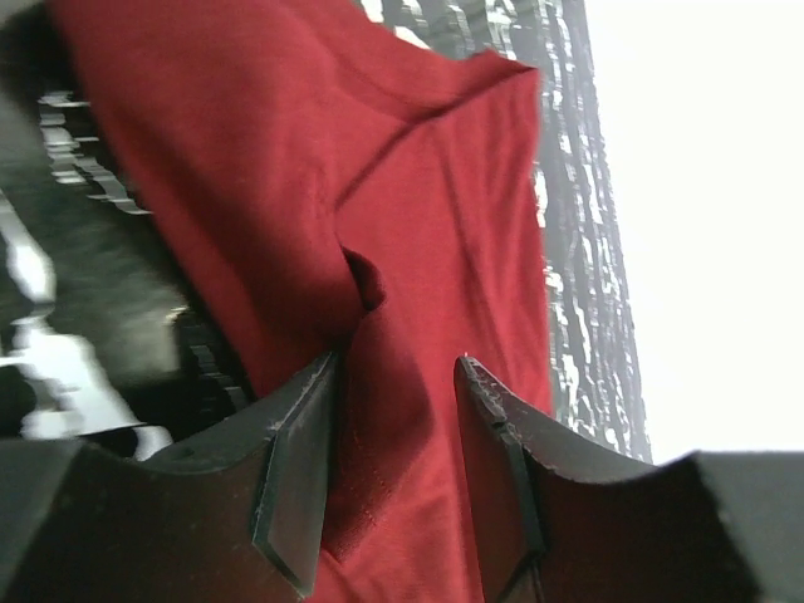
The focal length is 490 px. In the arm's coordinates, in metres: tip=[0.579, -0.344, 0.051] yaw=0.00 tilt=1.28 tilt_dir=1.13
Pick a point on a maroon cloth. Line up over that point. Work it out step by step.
Maroon cloth: pixel (331, 172)
Going straight down, the gripper lands at: (397, 369)
Gap right in the picture ≈ -0.012 m
Gap up in the picture ≈ 0.065 m
Picture right, in the arm's axes = (cos(yaw), sin(yaw)) = (cos(0.00), sin(0.00)) = (1.000, 0.000)
Picture up, in the arm's axes = (-sin(yaw), cos(yaw)) = (0.000, 1.000)
Move = gap right × picture right + gap up × picture up = -0.012 × (1.000, 0.000) + 0.065 × (0.000, 1.000) = (-0.012, 0.065) m
Target = tip + move = (0.579, -0.344) + (-0.012, 0.065) = (0.567, -0.279) m
Distance to move = √((-0.012)² + 0.065²) = 0.066 m
Lined up already (within 0.02 m)? 0.066 ≥ 0.02, so no
